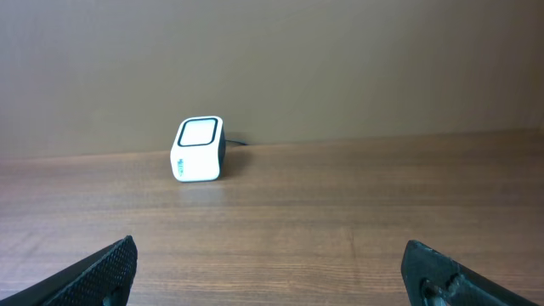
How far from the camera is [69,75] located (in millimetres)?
612

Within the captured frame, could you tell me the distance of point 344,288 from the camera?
0.951 feet

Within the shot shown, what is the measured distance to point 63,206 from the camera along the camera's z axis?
1.613 feet

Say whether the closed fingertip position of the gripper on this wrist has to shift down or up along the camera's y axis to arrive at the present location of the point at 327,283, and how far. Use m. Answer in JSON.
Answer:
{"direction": "down", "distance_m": 0.108}

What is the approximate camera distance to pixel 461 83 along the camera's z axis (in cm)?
55.5

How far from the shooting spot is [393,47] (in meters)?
0.535

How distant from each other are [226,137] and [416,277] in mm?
588

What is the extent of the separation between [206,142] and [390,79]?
391mm

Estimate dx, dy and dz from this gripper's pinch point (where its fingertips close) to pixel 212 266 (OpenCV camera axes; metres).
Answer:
(-0.070, 0.104, 0.240)

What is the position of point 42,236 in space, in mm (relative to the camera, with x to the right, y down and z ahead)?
(-349, 130, 419)

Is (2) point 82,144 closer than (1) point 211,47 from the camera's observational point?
No

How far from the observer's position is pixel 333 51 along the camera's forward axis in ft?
1.796

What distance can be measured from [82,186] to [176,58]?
323mm

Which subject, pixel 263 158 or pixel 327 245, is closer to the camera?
pixel 327 245

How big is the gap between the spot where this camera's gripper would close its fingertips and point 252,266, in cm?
25.6

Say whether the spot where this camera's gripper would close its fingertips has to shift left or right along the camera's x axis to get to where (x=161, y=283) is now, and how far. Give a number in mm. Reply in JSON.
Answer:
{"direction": "left", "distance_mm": 126}

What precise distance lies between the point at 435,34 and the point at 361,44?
0.451 ft

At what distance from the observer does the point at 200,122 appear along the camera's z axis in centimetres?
56.8

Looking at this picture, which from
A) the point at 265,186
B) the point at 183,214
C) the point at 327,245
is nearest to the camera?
the point at 327,245

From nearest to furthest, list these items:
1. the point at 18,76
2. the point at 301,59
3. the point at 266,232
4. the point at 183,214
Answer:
the point at 266,232
the point at 183,214
the point at 301,59
the point at 18,76

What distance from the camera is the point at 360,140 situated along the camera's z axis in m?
0.615

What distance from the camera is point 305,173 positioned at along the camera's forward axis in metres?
0.513

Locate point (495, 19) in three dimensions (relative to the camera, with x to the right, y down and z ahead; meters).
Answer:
(0.415, -0.244, 0.501)

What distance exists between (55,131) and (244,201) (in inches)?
21.91

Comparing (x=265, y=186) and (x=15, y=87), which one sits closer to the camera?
(x=265, y=186)

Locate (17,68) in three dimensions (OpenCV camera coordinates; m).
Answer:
(-0.567, -0.189, 0.615)

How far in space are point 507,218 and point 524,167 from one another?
0.166 meters
